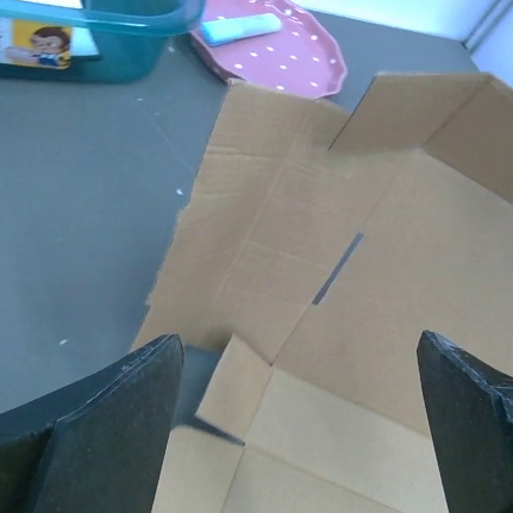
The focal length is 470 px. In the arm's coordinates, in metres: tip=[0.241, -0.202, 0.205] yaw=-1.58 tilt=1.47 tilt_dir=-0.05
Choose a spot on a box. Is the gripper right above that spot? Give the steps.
Box: pixel (338, 233)
Going straight down, the gripper lands at: (174, 466)
Error right in the image ≈ 0.055 m
Error up in the image ≈ 0.114 m
Image right, in the arm's axes = (cos(yaw), sin(yaw)) = (cos(-1.58), sin(-1.58)) = (-0.009, -1.000)
Image up, in the arm's axes = (-sin(yaw), cos(yaw)) = (1.000, -0.009)
Move = error right · image right + error up · image up = 0.055 · (-0.009, -1.000) + 0.114 · (1.000, -0.009) = (0.114, -0.056) m
New position = tip + move = (0.241, -0.202) + (0.114, -0.056) = (0.355, -0.258) m
Distance to move = √(0.114² + (-0.056)²) = 0.127 m
Lined up (within 0.02 m)? 0.127 ≥ 0.02, so no
